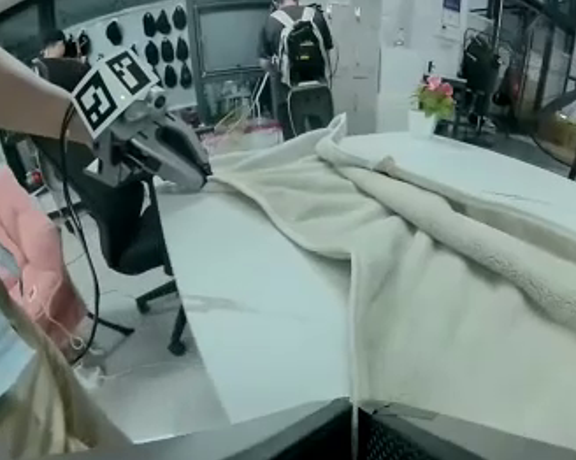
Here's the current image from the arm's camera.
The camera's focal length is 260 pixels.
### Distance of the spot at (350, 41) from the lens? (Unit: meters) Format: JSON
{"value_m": 2.36}

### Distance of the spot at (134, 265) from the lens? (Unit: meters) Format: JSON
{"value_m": 0.90}

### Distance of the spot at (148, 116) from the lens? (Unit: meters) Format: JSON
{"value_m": 0.33}

